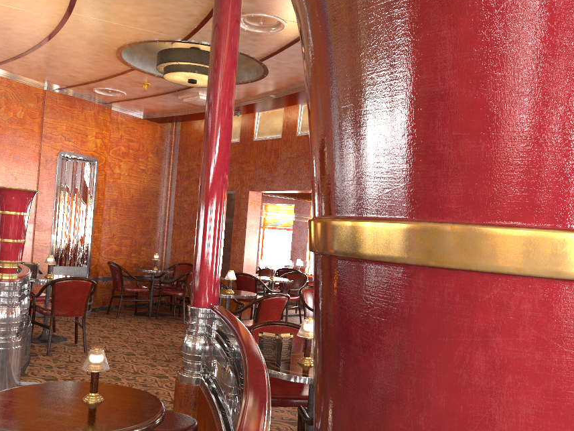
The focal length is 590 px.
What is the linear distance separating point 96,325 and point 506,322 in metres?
8.22

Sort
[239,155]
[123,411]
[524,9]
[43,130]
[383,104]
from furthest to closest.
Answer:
[239,155], [43,130], [123,411], [383,104], [524,9]

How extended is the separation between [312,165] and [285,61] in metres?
6.03

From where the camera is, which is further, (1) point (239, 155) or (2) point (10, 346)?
(1) point (239, 155)

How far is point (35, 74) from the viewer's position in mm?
7572

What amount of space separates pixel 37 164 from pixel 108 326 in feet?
8.05

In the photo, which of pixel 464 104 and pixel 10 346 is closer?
pixel 464 104

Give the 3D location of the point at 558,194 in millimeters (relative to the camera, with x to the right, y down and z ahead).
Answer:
(116, -9, 256)

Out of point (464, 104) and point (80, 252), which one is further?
point (80, 252)

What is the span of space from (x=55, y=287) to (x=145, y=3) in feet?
9.68

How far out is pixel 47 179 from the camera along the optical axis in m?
8.26

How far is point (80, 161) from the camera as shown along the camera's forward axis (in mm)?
8914

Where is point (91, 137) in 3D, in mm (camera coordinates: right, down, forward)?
(-2914, -1166, 8842)

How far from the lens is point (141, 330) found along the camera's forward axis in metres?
7.79

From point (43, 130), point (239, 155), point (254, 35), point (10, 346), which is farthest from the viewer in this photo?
point (239, 155)

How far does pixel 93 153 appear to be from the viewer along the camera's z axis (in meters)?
8.90

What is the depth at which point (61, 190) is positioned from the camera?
866cm

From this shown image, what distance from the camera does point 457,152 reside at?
0.27 meters

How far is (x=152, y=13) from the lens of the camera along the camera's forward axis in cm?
509

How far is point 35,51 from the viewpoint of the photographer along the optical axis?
6.53 meters

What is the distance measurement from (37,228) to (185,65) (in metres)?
3.53

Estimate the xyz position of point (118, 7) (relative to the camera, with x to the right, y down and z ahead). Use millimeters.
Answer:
(-1408, -1743, 5010)

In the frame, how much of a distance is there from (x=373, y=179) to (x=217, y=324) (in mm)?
3739
